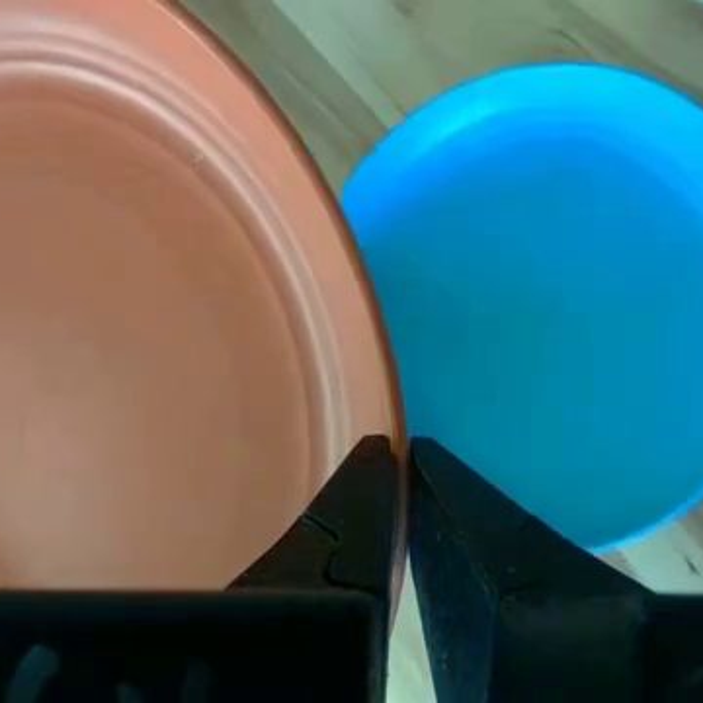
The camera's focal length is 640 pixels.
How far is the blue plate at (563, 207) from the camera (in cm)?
24.9
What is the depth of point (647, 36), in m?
0.259
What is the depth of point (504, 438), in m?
0.278
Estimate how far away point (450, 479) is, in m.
0.087
